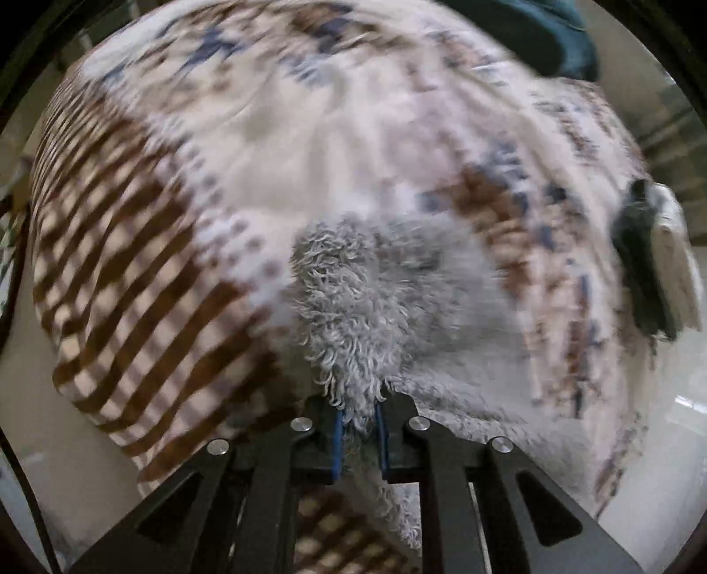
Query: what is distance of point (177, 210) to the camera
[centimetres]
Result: It's about 16.7 cm away.
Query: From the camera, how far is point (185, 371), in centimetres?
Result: I'd estimate 15.9 cm.
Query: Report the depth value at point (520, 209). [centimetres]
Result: Maybe 24.5 cm.
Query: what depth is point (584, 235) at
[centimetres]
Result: I'd estimate 28.0 cm.
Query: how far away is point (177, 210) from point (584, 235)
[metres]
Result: 0.486 m or so.
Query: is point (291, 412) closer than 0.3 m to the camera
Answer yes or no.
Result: Yes.
